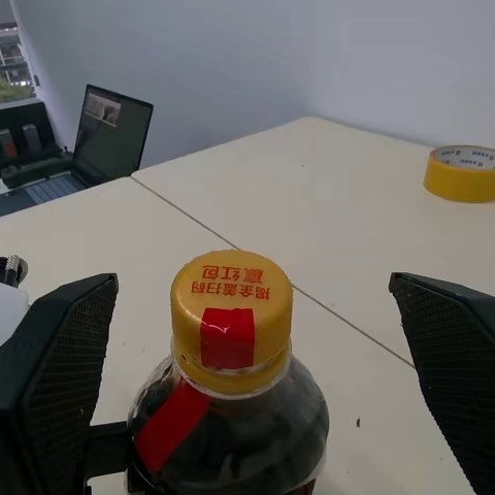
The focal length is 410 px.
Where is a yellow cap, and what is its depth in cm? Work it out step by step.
Location: (232, 296)
Edges: (232, 250), (232, 394)
Size in the image = 394 - 250 = 144 px
Real size ~ 3.1 cm
Distance from the camera = focal length * real size / size in the image = 410 * 3.1 / 144 = 8.8 cm
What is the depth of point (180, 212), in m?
0.483
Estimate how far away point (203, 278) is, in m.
0.085
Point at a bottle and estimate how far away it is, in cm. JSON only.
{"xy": [228, 418], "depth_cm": 9.3}
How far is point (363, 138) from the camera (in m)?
0.634
